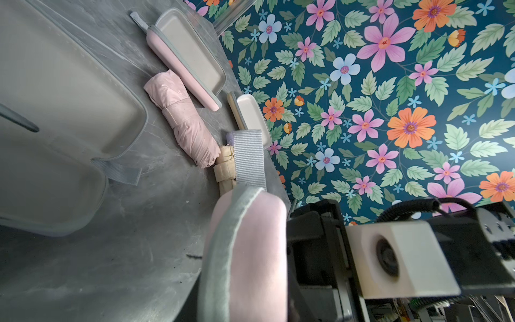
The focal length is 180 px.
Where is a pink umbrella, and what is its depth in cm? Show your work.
Pixel: (165, 88)
Endpoints: (171, 127), (197, 111)
Apparent span = √((197 - 171)² + (127 - 111)²) = 31 px
Physical span ≈ 5.0 cm
Depth = focal length · physical span / apparent span = 180 · 5.0 / 31 = 29.0 cm
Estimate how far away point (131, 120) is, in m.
0.259
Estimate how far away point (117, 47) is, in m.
0.284
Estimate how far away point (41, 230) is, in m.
0.153
